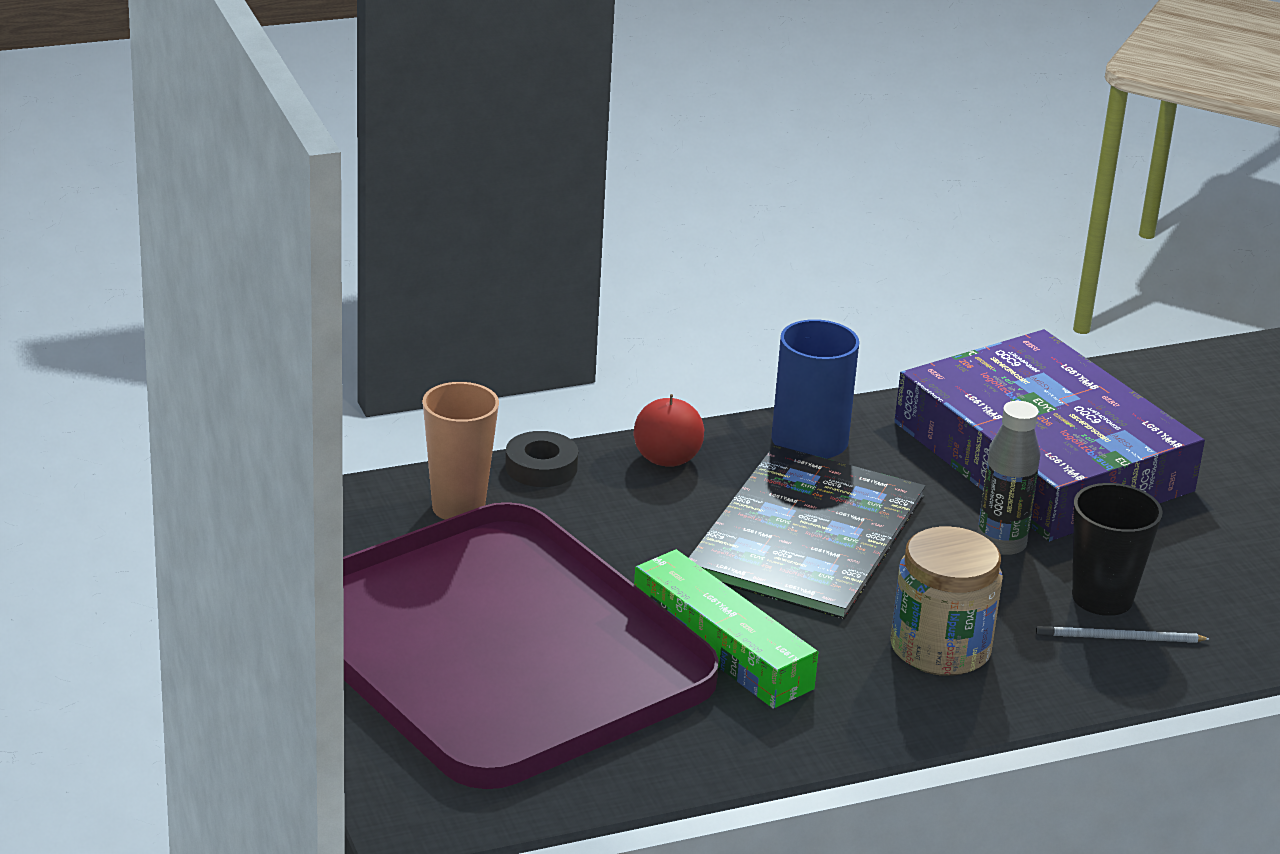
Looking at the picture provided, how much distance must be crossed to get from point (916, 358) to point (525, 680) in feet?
7.212

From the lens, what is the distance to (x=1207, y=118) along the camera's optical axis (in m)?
5.177

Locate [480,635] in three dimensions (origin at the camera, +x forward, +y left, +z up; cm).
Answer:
(228.9, 13.3, -17.3)

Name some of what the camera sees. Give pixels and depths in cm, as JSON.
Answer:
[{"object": "box", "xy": [732, 629], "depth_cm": 225.3}, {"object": "tray", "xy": [511, 645], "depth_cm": 228.0}]

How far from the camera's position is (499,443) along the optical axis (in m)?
4.071

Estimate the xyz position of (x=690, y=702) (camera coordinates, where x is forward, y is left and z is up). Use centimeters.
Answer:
(222.2, -4.1, -22.2)

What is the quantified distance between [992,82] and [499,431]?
63.23 inches

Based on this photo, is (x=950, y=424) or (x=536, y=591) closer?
(x=536, y=591)

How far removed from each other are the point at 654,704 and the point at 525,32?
73.11 inches

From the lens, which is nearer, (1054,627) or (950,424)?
(1054,627)

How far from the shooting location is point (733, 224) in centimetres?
470.8

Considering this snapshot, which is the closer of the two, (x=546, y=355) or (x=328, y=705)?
(x=328, y=705)

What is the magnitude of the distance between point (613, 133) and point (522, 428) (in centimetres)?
103.4

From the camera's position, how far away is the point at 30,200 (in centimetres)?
464.7

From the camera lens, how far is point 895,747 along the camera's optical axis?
7.203 ft

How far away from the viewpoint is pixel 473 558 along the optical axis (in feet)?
7.823

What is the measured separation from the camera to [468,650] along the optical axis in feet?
7.449

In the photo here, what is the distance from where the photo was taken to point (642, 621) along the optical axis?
7.606ft
